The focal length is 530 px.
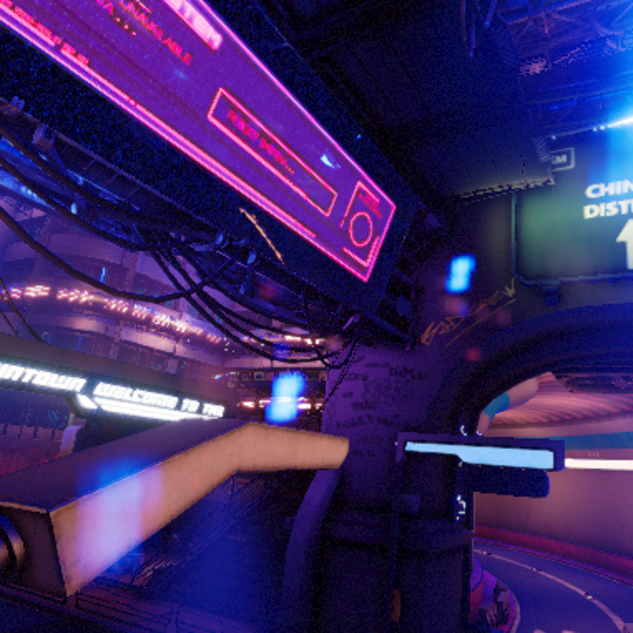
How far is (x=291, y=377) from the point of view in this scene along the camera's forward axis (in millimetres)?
40341

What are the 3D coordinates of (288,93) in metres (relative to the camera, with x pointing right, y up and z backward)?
(-0.54, 5.02, -12.30)

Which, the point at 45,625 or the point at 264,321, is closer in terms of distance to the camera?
the point at 45,625

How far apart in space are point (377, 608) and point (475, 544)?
36.3 meters

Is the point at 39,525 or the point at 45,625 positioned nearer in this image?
the point at 39,525

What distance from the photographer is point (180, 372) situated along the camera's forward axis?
135 ft

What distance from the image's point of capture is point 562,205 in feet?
58.7

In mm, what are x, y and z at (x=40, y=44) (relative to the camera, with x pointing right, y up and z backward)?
(-3988, 4023, -8580)

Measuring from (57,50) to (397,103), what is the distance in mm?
8552

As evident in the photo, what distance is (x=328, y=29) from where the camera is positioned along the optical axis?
40.6ft

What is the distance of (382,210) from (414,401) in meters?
7.50

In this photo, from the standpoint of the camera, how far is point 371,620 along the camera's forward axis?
1781 centimetres

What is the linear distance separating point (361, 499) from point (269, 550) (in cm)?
729

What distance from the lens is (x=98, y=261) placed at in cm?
3655

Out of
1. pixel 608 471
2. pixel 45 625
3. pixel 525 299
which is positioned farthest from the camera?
pixel 608 471

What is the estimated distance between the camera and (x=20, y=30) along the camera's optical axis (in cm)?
836

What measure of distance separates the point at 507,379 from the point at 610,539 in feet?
89.0

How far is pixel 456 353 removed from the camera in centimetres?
1927

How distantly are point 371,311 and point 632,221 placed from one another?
9114mm

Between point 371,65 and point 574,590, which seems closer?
point 371,65

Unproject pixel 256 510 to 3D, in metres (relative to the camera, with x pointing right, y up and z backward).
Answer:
(-2.92, -10.18, -28.23)

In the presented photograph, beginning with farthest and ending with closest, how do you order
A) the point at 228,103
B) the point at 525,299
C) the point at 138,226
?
1. the point at 525,299
2. the point at 138,226
3. the point at 228,103

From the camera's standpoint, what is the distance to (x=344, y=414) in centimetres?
2121
